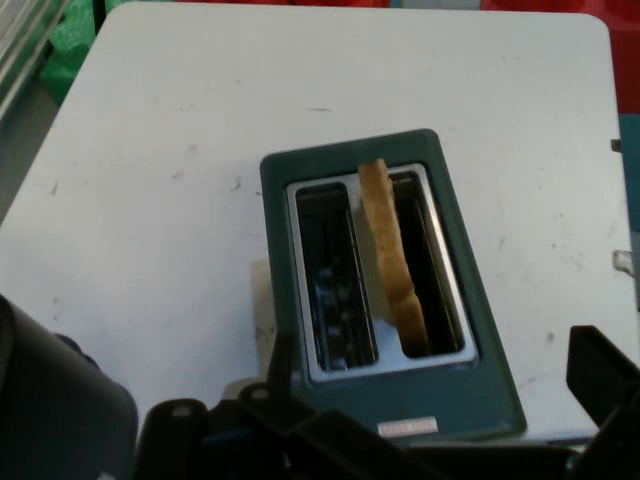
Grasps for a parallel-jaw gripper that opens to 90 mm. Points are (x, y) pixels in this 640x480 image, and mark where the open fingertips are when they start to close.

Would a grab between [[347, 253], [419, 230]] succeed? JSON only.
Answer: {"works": true}

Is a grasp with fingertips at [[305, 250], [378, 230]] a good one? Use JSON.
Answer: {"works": false, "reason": "finger_hits_object"}

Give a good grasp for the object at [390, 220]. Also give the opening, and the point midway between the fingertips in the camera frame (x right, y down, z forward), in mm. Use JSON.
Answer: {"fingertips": [[350, 248], [414, 234]], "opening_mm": 39, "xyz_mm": [36, 1, 352]}

